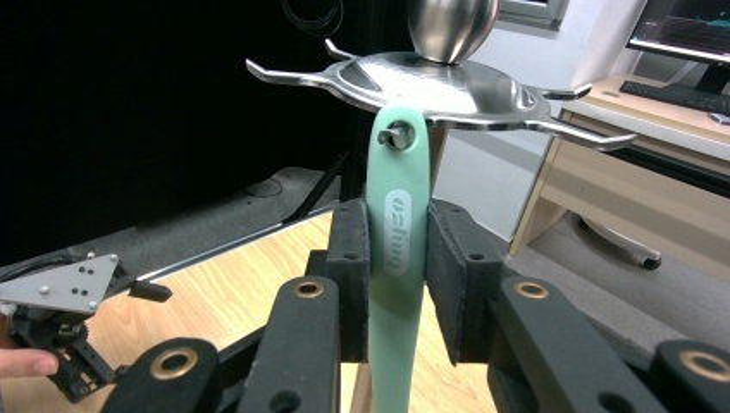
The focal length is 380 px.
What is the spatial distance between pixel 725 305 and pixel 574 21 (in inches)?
51.84

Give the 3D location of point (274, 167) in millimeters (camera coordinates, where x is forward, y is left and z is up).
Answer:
(1732, 414, 178)

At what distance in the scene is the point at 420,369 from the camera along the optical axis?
48.0 centimetres

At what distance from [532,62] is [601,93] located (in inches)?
9.89

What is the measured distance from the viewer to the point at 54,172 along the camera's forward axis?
113.8 cm

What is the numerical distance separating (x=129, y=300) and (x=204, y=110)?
101.2 centimetres

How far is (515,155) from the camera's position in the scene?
1.46 m

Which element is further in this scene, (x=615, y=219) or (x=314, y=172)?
(x=314, y=172)

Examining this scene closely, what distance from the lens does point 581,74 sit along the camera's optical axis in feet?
4.16

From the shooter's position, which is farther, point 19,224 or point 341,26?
point 341,26

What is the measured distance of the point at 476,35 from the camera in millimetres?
120

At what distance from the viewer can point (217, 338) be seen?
1.592 feet

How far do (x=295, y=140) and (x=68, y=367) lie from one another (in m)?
1.48

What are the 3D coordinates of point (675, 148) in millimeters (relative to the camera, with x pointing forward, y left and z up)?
(1098, -921, 170)

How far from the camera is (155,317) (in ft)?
1.64

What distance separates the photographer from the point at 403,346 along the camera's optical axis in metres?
0.12

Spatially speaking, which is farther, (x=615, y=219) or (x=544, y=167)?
(x=544, y=167)
